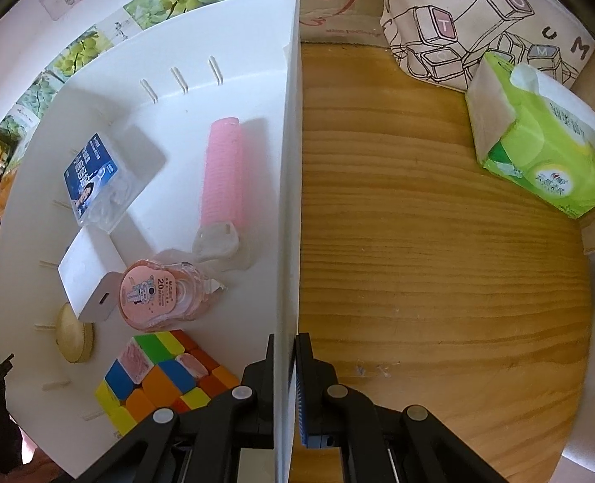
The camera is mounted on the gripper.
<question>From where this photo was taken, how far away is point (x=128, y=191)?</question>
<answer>It's 177 millimeters away.</answer>
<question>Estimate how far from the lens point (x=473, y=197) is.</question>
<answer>The camera is 157 millimeters from point (x=473, y=197).</answer>
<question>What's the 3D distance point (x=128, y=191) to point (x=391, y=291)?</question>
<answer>The distance is about 212 millimeters.</answer>
